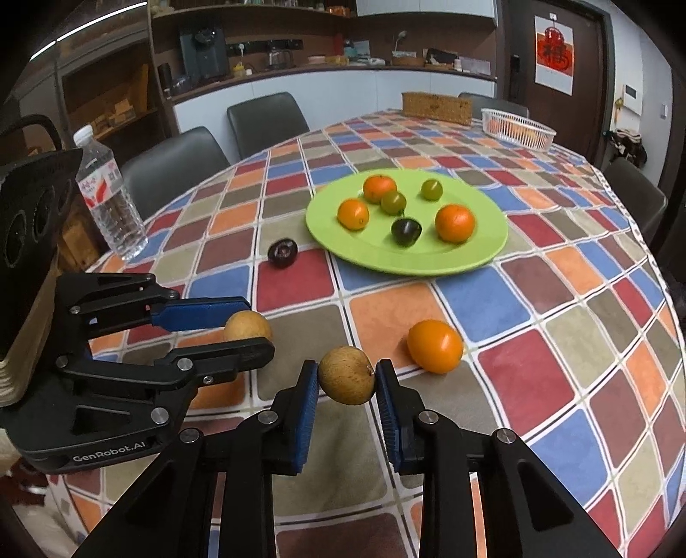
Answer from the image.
- Would you say the surface at [528, 277] or the woven box at [436, 107] is farther from the camera?
= woven box at [436, 107]
- Who's farther from the camera here, the white basket at [517, 129] or the loose orange at [435, 346]?
= white basket
- How far from the camera would you say the surface at [314, 248] is? Measure in millimeters.
= 260
